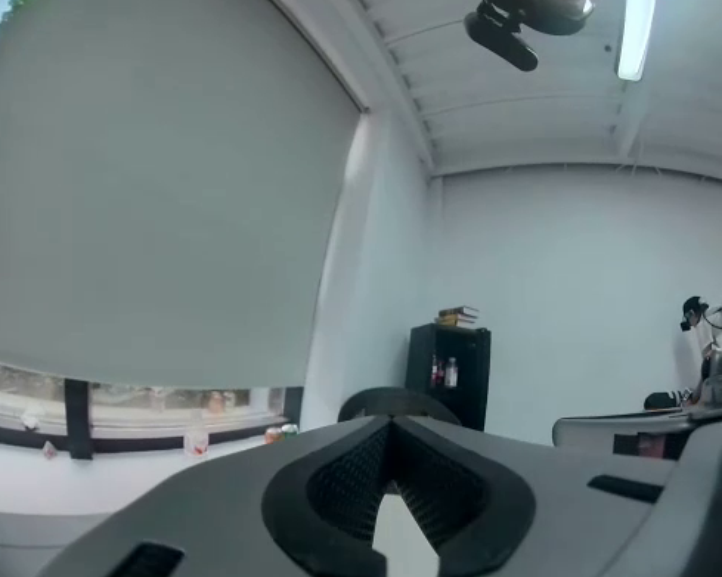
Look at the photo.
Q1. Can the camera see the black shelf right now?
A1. yes

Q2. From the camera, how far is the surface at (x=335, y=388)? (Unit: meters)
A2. 0.99 meters

